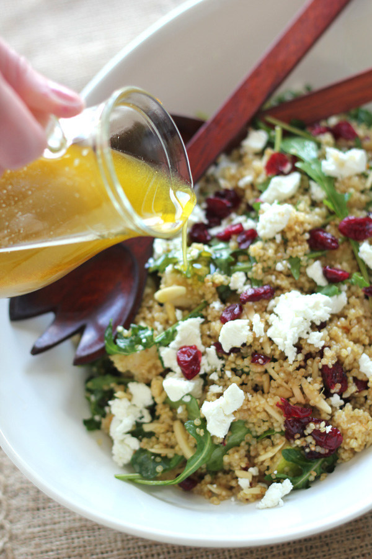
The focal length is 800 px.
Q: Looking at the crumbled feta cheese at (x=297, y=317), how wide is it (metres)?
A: Maybe 0.025 m.
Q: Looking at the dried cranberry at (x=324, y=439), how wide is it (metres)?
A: Maybe 0.014 m.
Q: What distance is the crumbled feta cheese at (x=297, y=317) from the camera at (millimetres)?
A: That's 350 mm.
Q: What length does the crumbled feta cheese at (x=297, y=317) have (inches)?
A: I'd guess 1.5 in.
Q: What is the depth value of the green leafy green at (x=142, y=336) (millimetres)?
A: 373 mm.
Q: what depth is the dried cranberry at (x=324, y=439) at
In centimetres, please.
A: Its depth is about 34.6 cm.
